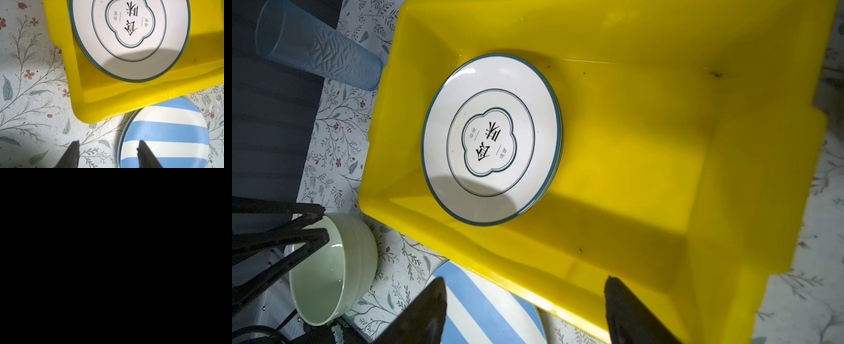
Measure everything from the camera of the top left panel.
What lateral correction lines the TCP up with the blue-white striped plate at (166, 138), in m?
Something like 0.123 m to the right.
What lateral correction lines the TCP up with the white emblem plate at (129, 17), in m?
Something like 0.040 m to the right.
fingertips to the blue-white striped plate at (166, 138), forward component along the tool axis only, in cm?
Approx. 11.9 cm.
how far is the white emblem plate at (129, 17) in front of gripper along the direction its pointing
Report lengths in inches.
Approximately 6.8 in.
